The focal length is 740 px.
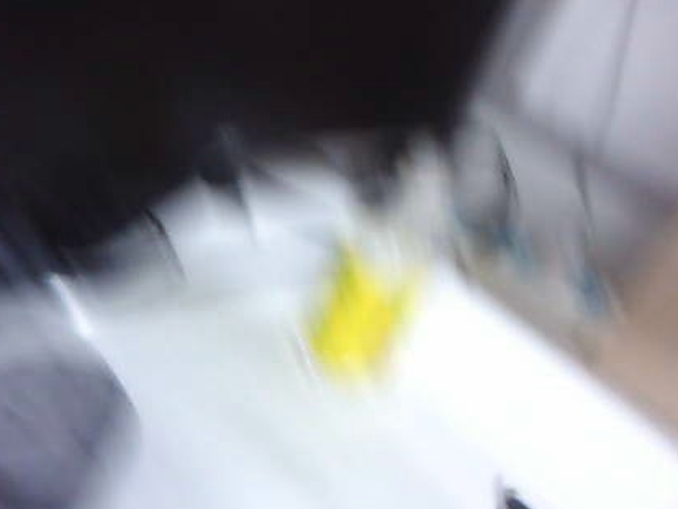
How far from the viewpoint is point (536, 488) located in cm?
50.1

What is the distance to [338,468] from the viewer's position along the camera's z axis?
0.447 metres

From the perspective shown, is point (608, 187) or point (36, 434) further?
point (608, 187)

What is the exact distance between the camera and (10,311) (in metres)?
0.451

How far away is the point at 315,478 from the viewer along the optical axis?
0.434 m

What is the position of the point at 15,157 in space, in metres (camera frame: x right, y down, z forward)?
(-0.192, -0.057, 0.430)

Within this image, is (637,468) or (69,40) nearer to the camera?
(69,40)

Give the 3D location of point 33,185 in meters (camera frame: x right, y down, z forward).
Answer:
(-0.220, -0.050, 0.522)

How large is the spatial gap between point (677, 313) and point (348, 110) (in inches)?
13.51

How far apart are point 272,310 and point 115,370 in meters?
0.143

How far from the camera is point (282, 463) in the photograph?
433mm

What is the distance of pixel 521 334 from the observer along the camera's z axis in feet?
2.153

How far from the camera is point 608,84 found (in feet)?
2.751

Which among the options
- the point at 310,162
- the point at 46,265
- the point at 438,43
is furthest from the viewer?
the point at 310,162

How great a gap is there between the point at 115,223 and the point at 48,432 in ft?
0.708

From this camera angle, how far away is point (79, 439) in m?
0.321

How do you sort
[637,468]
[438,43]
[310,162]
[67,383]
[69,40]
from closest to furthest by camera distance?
[67,383] → [69,40] → [637,468] → [438,43] → [310,162]

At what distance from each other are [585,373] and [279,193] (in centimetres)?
35.0

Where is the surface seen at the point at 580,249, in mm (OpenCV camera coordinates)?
(277, -6, 882)

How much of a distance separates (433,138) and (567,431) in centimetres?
30.0

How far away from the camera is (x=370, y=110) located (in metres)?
0.634

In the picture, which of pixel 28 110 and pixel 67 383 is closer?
pixel 67 383

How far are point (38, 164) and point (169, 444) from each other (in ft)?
0.614
